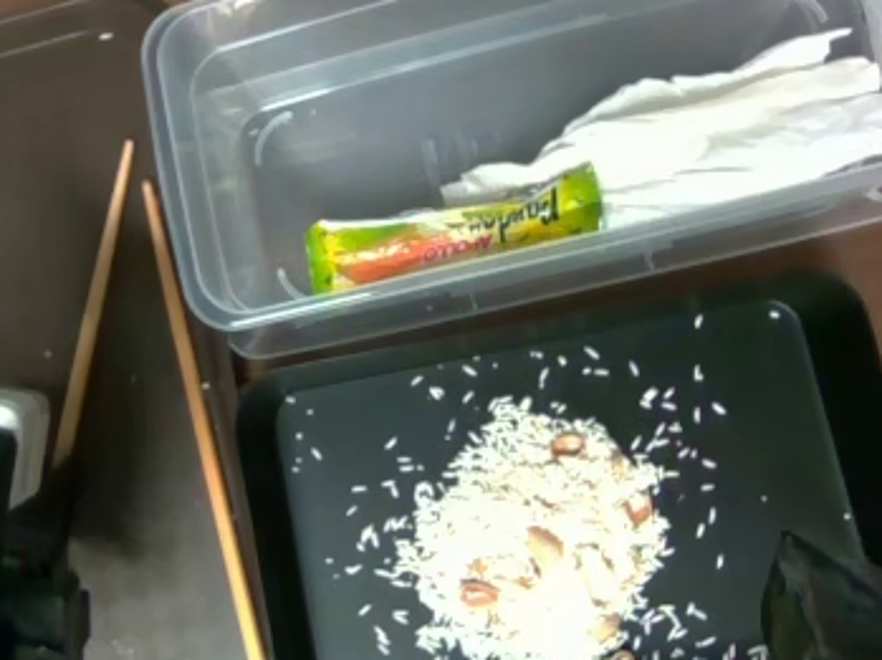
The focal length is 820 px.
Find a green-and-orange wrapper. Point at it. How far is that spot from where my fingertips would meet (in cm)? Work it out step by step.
Where the fingertips would meet: at (347, 601), depth ~ 9.5 cm
Green-and-orange wrapper: at (360, 251), depth ~ 37.1 cm
Ahead = object depth - fingertip depth = 37.1 - 9.5 = 27.6 cm
Right of the fingertips ~ 0.5 cm
Down from the fingertips ~ -5.7 cm
Total distance = sqrt(ahead**2 + right**2 + down**2) = sqrt(27.6**2 + 0.5**2 + (-5.7)**2) = 28.2 cm
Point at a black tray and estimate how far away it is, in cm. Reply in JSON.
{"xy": [807, 476], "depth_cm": 35.9}
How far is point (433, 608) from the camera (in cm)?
37.1
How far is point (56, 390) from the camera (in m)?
0.411
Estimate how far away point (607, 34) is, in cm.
39.6
